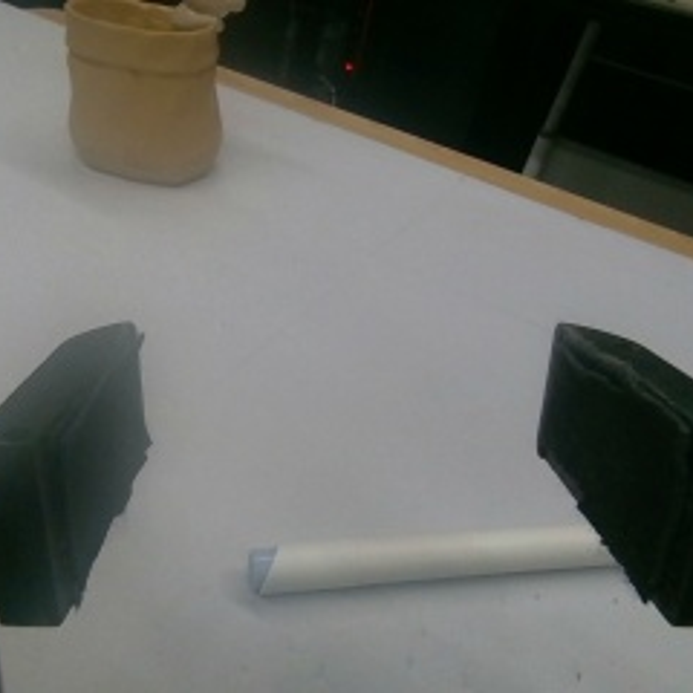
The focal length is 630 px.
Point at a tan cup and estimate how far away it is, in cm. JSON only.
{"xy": [142, 59], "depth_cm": 30.3}
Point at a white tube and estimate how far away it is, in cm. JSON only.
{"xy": [293, 570], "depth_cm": 16.2}
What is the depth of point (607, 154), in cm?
150.1
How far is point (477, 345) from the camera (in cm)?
27.3
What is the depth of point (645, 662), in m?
0.169
